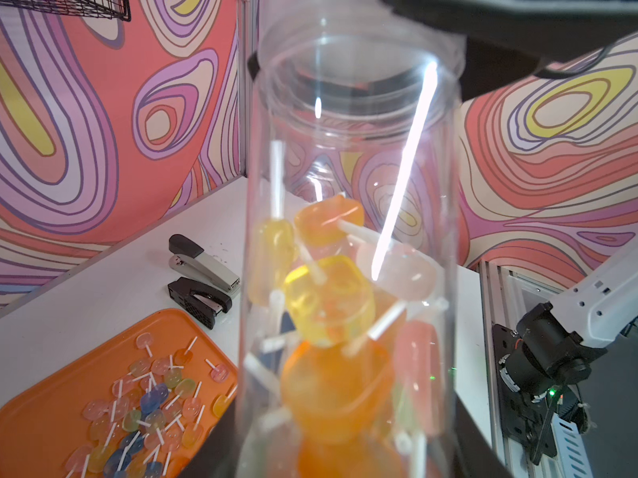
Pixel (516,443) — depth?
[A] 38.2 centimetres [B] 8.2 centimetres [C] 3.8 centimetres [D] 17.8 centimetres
[A] 38.2 centimetres
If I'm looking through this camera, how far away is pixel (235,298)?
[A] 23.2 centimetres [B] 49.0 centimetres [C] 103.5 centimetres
[B] 49.0 centimetres
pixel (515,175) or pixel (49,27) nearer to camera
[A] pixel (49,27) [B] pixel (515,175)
[A] pixel (49,27)
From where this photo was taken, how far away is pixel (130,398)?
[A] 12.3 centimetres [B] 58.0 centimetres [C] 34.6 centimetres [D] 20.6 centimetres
[C] 34.6 centimetres
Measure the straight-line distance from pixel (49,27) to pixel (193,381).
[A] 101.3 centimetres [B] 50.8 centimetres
[B] 50.8 centimetres
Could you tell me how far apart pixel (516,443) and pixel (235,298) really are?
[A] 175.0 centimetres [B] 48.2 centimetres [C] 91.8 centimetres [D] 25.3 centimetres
[B] 48.2 centimetres
